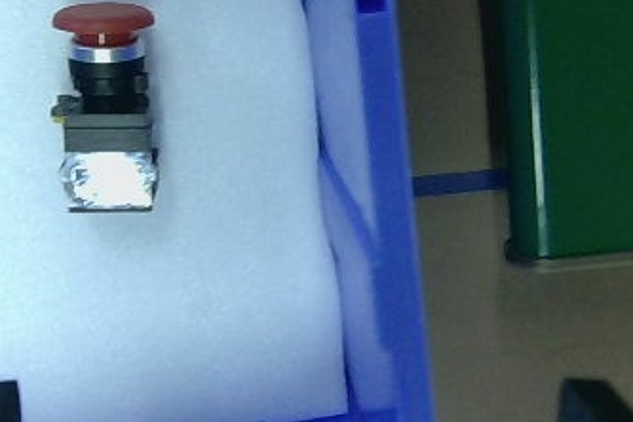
how to center the jaws on the red-capped button @ (95, 21)? left or right, up or down, how much
(in cm) Use a full sentence.
The lateral and vertical move bringing the gripper in line with the red-capped button @ (95, 21) is 6.2 cm left and 6.1 cm up.
Moving forward 30 cm along where it's aimed, does the hand stay short of the red-capped button @ (95, 21)? True or false?
false
